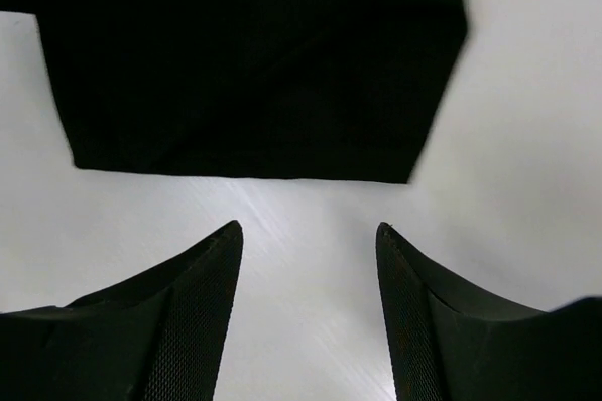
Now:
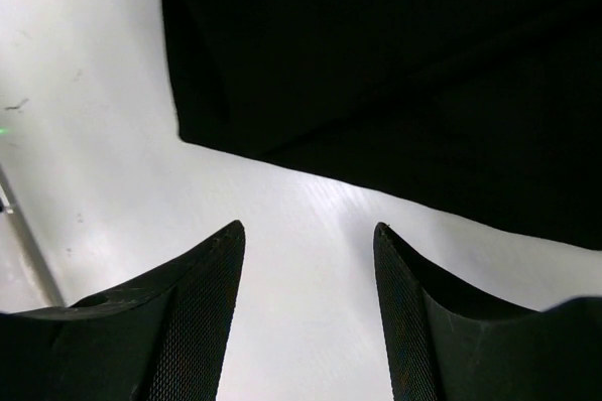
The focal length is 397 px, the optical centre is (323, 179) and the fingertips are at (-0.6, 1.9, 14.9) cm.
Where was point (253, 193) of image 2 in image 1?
[151, 205]
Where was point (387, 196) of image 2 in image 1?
[258, 181]
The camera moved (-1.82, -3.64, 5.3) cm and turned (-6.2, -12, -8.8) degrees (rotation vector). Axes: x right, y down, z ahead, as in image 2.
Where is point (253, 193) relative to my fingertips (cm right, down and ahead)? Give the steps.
Match in image 1: (151, 205)
Lens distortion: small
With the camera's turn undone = (151, 205) rotated by (6.2, 12, 8.8) degrees = (244, 143)
Disparity in y = 143 - 193 = -50 px
Pixels from centre = 143 - 179 = -36 px
Depth = (focal length × move down - pixels from centre × move ahead) / disparity = (397 × (-3.64) - (-36) × 5.3) / (-50) = (-1445.08 - (-190.8)) / (-50) = -1254.28 / (-50) = 25.1 cm
Right of the camera = (x - centre x) × depth / focal length = (253 - 323) × 25.1 / 397 = -4.4 cm
Down from the camera = (y - centre y) × depth / focal length = (193 - 179) × 25.1 / 397 = 0.9 cm
Offset = (right, down, depth) - fingertips = (-4.4, 0.9, 25.1) - (-0.6, 1.9, 14.9) = (-3.8, -1.0, 10.2) cm
Between the fingers? no
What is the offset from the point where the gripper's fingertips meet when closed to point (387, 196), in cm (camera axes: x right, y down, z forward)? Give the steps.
Match in image 1: (258, 181)
Lens distortion: small
With the camera's turn undone = (258, 181) rotated by (6.2, 12, 8.8) degrees = (345, 135)
Disparity in y = 135 - 196 = -61 px
Pixels from centre = 135 - 179 = -44 px
Depth = (focal length × move down - pixels from centre × move ahead) / disparity = (397 × (-3.64) - (-44) × 5.3) / (-61) = (-1445.08 - (-233.2)) / (-61) = -1211.88 / (-61) = 19.9 cm
Right of the camera = (x - centre x) × depth / focal length = (387 - 323) × 19.9 / 397 = 3.2 cm
Down from the camera = (y - centre y) × depth / focal length = (196 - 179) × 19.9 / 397 = 0.9 cm
Offset = (right, down, depth) - fingertips = (3.2, 0.9, 19.9) - (-0.6, 1.9, 14.9) = (3.8, -1.0, 5.0) cm
Between the fingers? no
